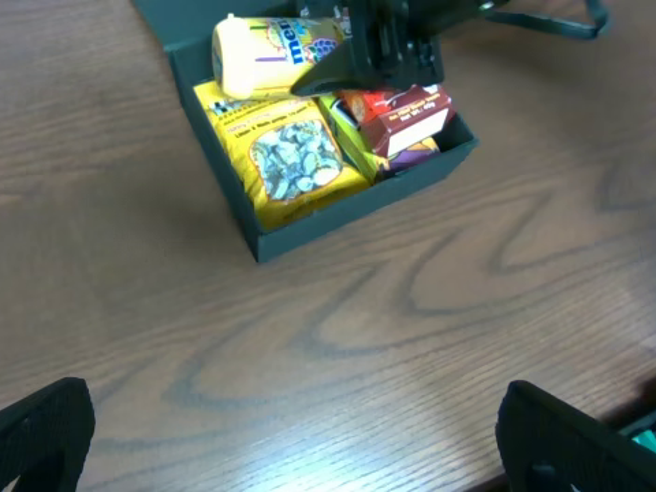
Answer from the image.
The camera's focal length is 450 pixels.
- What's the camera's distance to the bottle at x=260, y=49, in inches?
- 14.2 in
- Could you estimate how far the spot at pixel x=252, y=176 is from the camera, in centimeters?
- 38.6 cm
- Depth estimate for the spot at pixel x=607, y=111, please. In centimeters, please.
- 50.1 cm
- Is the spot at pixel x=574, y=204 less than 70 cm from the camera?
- yes
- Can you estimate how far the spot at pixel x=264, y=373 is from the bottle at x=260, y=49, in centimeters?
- 27.0 cm
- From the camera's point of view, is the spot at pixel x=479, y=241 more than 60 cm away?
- no
